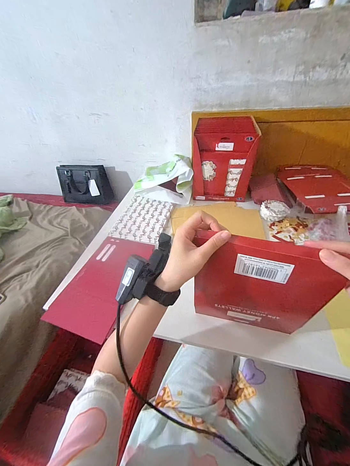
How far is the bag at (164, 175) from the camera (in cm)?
77.8
